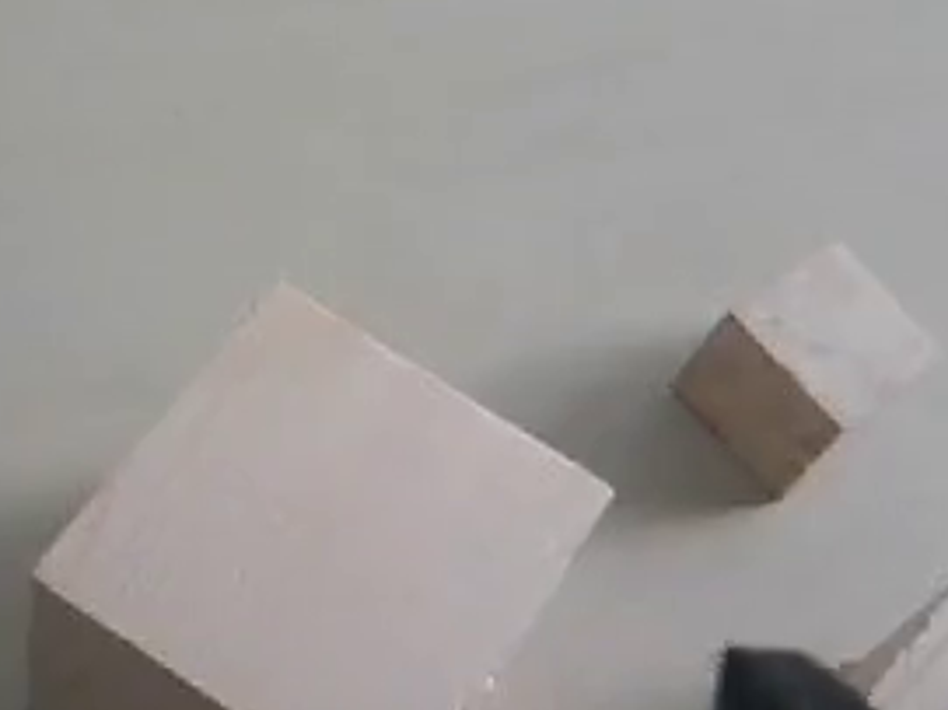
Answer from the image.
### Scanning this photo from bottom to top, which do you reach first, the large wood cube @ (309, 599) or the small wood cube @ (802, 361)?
the large wood cube

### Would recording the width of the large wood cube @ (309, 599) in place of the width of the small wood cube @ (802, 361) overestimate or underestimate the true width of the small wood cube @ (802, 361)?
overestimate

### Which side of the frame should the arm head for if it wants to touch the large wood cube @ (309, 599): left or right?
left

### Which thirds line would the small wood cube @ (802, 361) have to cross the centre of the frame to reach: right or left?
left

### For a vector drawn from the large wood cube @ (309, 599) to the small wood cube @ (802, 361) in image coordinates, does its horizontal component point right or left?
right

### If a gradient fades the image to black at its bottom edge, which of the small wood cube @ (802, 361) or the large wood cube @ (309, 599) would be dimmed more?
the large wood cube

